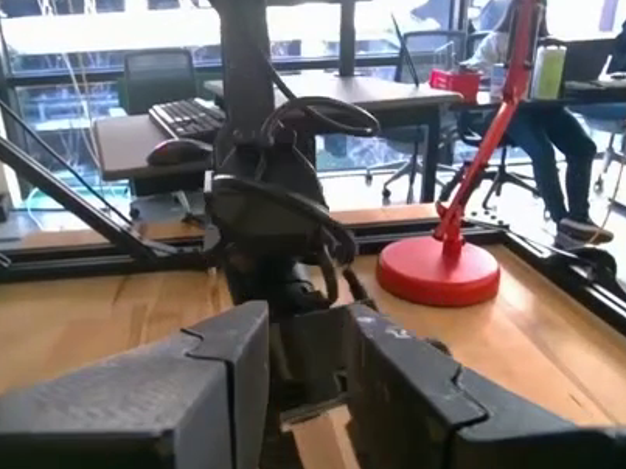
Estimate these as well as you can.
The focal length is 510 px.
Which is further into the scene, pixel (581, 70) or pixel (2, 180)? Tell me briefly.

pixel (2, 180)

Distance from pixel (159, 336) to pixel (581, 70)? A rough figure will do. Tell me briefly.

Somewhere around 2.6 m.

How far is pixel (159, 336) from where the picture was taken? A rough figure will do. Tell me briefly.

0.5 m or so.

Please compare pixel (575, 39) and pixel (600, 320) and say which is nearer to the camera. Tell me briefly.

Pixel (600, 320), it seems.

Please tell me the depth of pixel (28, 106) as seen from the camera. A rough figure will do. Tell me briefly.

That's 3.3 m.

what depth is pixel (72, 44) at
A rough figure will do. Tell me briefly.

Around 3.3 m.

